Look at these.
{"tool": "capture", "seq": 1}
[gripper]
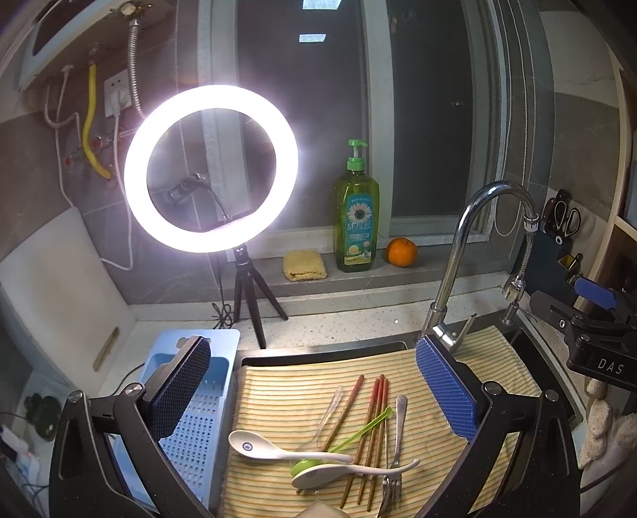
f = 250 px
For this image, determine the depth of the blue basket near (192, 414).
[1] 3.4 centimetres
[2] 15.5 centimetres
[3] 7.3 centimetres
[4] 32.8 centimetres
[4] 32.8 centimetres

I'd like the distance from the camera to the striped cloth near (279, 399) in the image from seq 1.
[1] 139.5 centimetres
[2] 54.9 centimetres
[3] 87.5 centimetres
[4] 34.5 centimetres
[4] 34.5 centimetres

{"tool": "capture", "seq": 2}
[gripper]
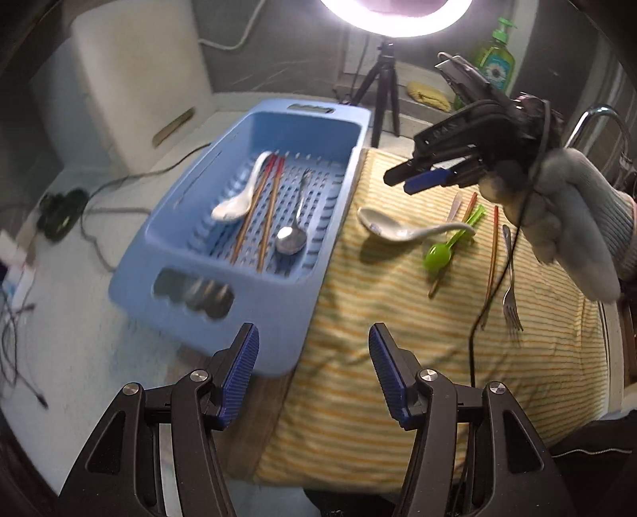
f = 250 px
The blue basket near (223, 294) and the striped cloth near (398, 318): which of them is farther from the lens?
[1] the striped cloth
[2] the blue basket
[2] the blue basket

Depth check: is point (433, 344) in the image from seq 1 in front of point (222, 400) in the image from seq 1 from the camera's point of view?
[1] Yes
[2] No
[1] Yes

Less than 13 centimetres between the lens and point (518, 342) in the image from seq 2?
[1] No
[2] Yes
[1] No

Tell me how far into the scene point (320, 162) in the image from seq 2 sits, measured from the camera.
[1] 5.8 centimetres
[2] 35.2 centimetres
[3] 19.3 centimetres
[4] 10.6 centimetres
[2] 35.2 centimetres

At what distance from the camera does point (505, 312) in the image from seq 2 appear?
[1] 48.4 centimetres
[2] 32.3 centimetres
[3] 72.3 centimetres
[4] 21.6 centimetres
[4] 21.6 centimetres

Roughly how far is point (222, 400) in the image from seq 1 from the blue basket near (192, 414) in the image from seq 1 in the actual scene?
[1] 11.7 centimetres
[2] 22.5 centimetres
[1] 11.7 centimetres

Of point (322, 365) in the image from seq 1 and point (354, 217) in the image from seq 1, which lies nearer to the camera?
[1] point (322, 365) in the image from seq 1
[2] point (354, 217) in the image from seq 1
[1] point (322, 365) in the image from seq 1

